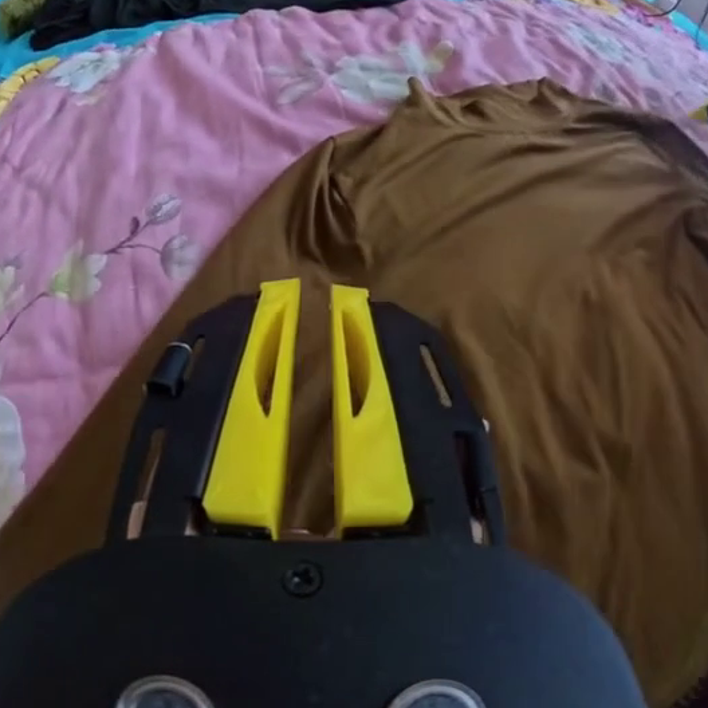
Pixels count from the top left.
Seen from the camera, the point at x=496, y=301 lies at a depth of 10.2 in.
The point at x=74, y=242 lies at roughly 9.9 in from the camera.
Between the point at x=71, y=18 and the point at x=406, y=205, the one more in the foreground is the point at x=406, y=205.
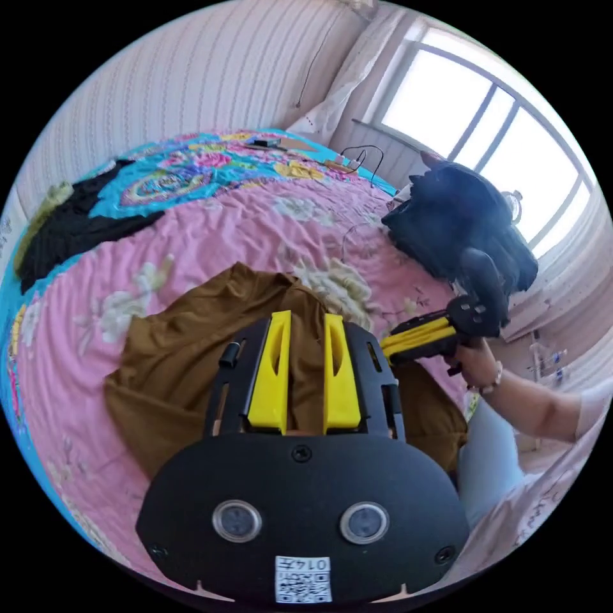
Seen from the camera, the point at x=414, y=274 lies at a depth of 19.5 in.
The point at x=383, y=219 lies at roughly 21.5 in from the camera.
Between the point at x=298, y=162 and the point at x=303, y=223, the one more in the foreground is the point at x=303, y=223.
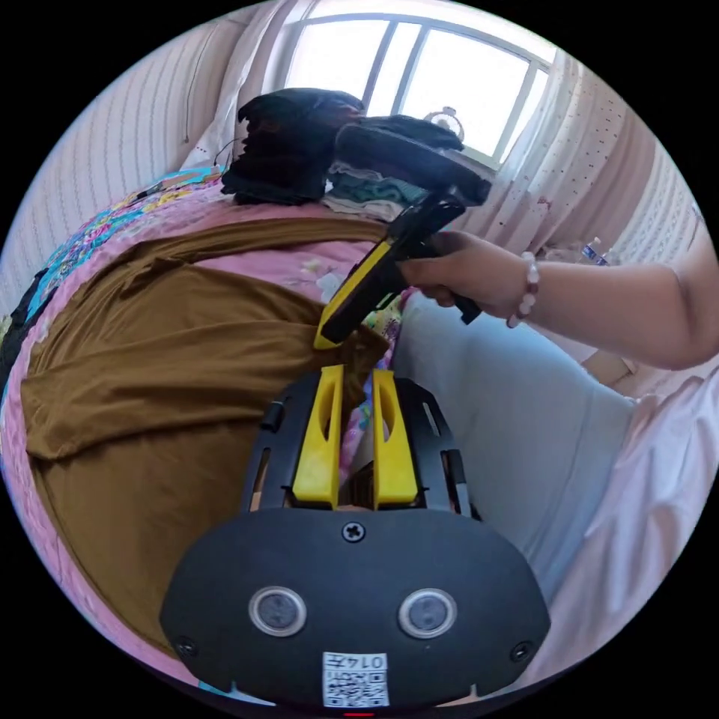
Seen from the camera, the point at x=216, y=209 lies at a depth of 16.7 in.
The point at x=311, y=487 lies at roughly 2.4 in from the camera.
Between the point at x=425, y=523 and the point at x=440, y=333, the one more in the foreground is the point at x=425, y=523.
